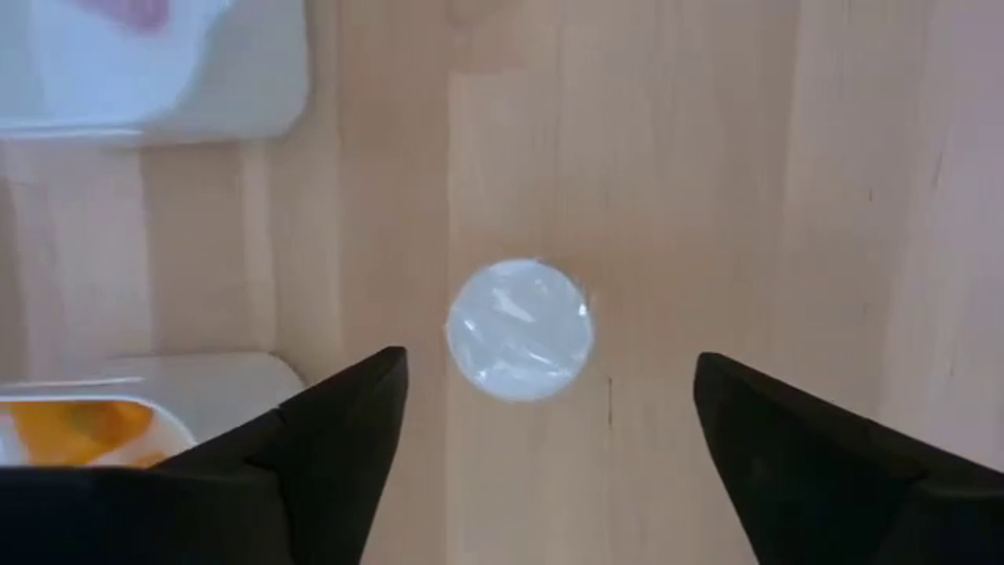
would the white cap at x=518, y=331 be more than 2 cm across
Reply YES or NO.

YES

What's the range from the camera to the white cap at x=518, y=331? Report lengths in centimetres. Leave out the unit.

15.6

